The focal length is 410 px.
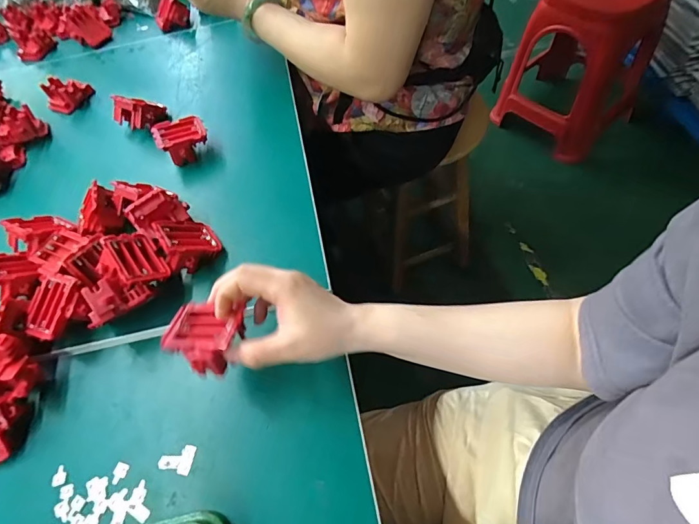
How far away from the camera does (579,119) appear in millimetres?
1589

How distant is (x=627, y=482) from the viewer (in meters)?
0.23

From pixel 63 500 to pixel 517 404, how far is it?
44.6 cm

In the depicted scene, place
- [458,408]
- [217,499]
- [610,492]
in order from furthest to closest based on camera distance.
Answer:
[458,408] > [217,499] > [610,492]

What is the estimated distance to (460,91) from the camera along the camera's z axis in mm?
664

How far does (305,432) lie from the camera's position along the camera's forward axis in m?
0.38

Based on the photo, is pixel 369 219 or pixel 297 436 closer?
pixel 297 436

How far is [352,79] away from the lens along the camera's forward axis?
0.52 meters

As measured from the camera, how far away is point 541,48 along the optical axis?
182.2 centimetres

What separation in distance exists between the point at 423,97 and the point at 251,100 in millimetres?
271

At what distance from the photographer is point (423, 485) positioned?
452 millimetres

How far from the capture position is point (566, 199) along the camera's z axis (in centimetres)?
139.6

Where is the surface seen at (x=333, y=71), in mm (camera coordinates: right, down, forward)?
(-20, -240, 523)

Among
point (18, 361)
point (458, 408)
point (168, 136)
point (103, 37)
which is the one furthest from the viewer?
point (103, 37)

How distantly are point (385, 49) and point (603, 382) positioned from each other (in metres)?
0.42

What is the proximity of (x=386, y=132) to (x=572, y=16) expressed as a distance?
0.95 m

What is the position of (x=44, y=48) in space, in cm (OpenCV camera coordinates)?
(-57.4, -40.1, 77.8)

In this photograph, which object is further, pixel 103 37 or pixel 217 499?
pixel 103 37

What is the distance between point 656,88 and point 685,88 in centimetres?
8.4

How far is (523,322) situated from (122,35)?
0.89 m

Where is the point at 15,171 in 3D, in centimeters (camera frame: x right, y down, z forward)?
(-48.6, -13.2, 60.2)

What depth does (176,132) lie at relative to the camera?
21.73 inches

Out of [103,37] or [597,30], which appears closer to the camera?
[103,37]
